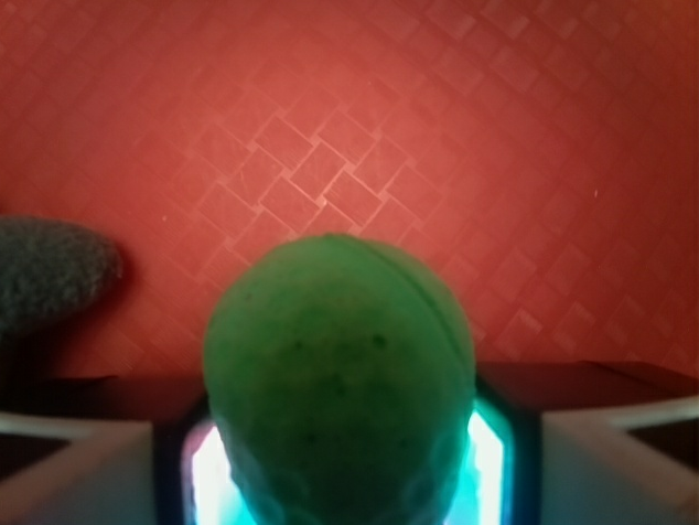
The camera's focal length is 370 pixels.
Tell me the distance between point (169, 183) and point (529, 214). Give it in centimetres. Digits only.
8.8
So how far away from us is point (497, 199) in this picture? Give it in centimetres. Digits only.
9.0
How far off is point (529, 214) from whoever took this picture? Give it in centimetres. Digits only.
9.0
